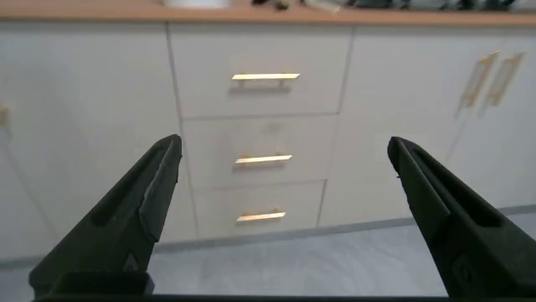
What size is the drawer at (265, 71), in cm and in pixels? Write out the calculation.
Physical size ≈ 40.0 cm
Edges: (175, 71), (343, 71)
Size in pixels = 343 − 175 = 168 px
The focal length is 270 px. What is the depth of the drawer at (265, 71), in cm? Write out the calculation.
Distance = focal length × physical size / size in pixels = 270 × 40.0 / 168 = 64.3 cm
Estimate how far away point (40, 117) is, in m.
0.616
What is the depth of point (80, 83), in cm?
58.8
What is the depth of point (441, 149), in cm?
90.3
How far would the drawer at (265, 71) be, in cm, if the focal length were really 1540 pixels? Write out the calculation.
Distance = focal length × physical size / size in pixels = 1540 × 40.0 / 168 = 366.7 cm
